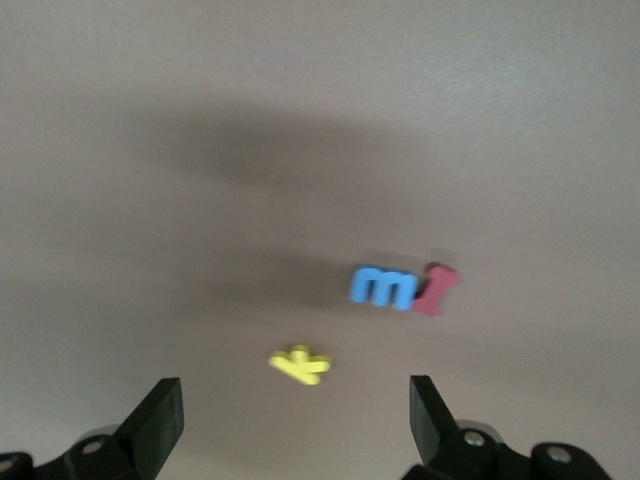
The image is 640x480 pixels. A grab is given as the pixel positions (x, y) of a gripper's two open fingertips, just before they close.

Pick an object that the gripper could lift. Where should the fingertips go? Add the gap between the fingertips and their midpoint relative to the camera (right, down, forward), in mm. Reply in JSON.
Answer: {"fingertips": [[291, 383], [312, 336]], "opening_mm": 41, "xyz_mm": [-14, 79, 257]}

